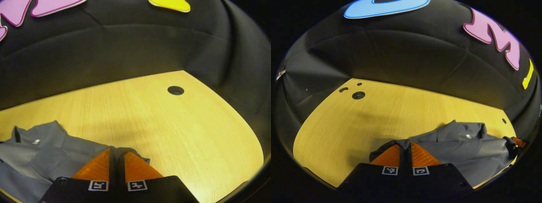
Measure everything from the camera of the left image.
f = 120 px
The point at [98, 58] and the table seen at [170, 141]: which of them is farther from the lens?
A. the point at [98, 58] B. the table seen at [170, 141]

A.

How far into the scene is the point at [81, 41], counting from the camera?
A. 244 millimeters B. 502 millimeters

A.

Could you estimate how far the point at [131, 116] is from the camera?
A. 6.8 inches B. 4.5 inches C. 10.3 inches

C.

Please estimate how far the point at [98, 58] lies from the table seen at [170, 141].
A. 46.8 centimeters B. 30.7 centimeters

B.

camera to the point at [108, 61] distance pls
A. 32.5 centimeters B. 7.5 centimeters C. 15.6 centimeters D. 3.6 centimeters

A.

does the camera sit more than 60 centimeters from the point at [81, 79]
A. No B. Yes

A.

